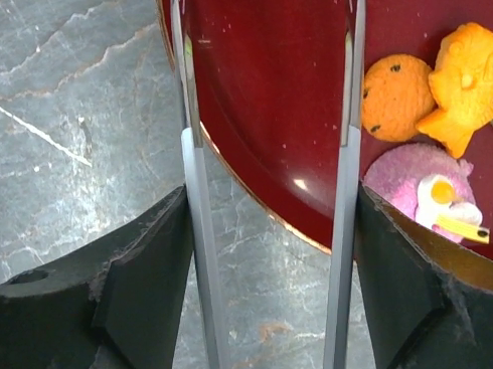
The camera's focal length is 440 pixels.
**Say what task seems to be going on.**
Possibly picking up or sorting small toys

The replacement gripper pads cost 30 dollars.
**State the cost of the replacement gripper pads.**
The replacement gripper pads cost 30 dollars.

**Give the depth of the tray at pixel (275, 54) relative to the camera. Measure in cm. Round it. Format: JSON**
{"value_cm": 21}

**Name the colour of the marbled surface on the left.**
The marbled surface is grey.

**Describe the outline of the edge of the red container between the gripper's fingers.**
The edge of the red container is curved.

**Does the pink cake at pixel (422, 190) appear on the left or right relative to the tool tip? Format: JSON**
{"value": "right"}

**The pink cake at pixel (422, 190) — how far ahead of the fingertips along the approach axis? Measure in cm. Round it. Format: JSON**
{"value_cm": 3}

